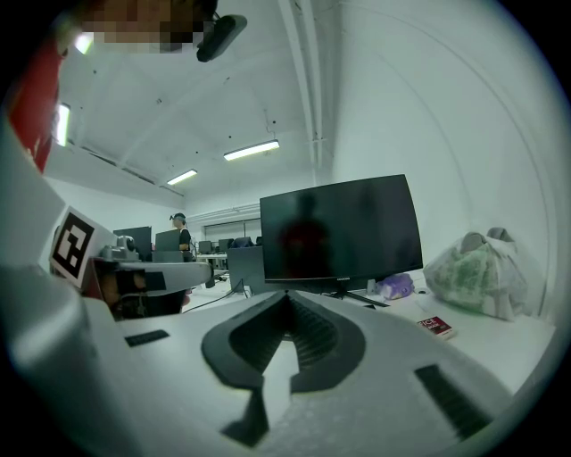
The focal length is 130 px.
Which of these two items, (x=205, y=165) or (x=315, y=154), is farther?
(x=205, y=165)

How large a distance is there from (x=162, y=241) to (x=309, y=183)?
11.064ft

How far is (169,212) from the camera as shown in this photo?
429.0 cm

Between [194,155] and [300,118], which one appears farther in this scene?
[194,155]

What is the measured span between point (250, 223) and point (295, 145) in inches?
110.12

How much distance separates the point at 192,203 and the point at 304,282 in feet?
18.23

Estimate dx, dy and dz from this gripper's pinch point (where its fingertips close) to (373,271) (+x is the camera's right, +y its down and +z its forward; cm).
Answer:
(31.3, 11.3, 30.4)

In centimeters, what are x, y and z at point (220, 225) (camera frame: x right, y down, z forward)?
(-244.5, 2.7, 471.1)

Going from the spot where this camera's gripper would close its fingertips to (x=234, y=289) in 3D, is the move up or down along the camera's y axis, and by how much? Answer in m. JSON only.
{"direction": "down", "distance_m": 0.287}

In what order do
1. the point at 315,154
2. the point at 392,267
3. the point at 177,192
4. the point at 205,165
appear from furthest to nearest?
the point at 177,192
the point at 205,165
the point at 315,154
the point at 392,267

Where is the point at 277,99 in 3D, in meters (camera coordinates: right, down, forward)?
(-0.152, -2.236, 1.881)

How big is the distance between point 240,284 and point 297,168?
3.62 metres

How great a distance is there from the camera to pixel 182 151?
2.77 m

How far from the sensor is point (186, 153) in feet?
9.53

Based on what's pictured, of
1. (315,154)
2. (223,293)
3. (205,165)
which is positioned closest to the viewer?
(223,293)

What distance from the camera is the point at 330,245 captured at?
18.42 inches

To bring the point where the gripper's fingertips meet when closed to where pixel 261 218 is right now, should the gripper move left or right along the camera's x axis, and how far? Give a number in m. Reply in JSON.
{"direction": "left", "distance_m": 0.098}

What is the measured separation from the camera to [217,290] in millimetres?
663

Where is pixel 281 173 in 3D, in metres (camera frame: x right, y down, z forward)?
(-0.143, -1.484, 3.753)

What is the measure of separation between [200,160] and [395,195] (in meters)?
4.42

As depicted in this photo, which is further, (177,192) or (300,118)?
(177,192)

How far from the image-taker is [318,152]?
108.75 inches

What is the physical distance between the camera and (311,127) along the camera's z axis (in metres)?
2.02

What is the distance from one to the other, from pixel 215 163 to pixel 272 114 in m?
2.29

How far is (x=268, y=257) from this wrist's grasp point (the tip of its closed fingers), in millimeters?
442

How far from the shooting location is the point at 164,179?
3.80m

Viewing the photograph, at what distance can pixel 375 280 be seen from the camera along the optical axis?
19.28 inches
